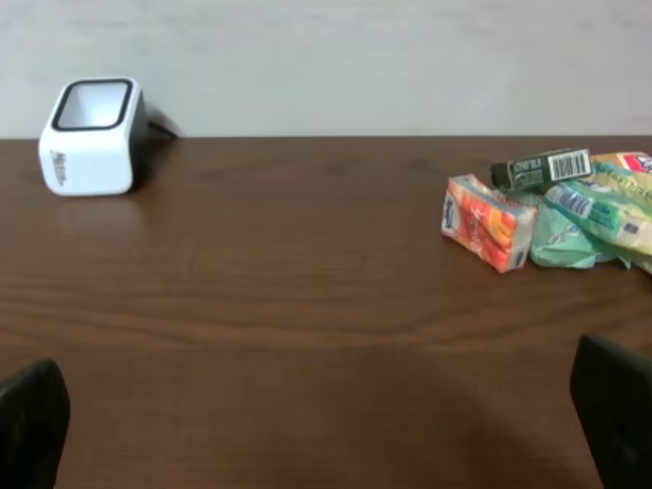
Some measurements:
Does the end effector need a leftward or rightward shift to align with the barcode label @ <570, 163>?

Right.

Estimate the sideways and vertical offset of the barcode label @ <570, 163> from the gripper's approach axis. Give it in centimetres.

Right: 20.5 centimetres, then down: 5.4 centimetres.

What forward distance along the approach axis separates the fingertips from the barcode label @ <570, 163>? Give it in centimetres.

29.6 centimetres.

